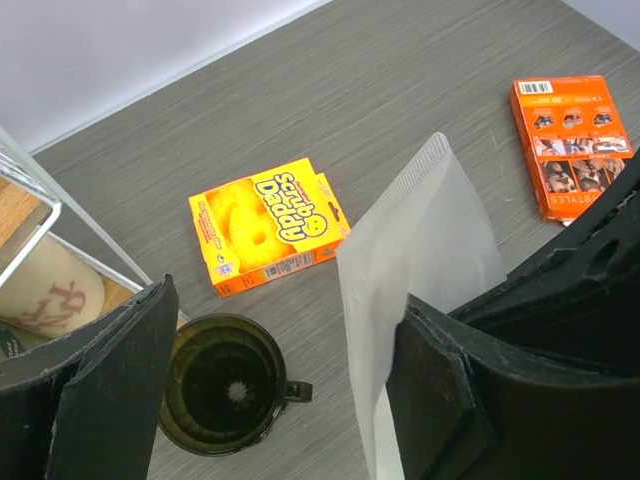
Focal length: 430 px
The distance from the camera to point (x=436, y=321) is 10.7 cm.
The segment joining point (x=589, y=363) and point (x=436, y=321) has a length of 4.1 cm.
The estimated distance from point (x=127, y=159) to point (x=141, y=418) is 47.2 cm.
Of the two, point (x=589, y=363) and point (x=515, y=59), the farther is point (x=515, y=59).
The scene depth at point (x=484, y=428) is 7.4 cm.
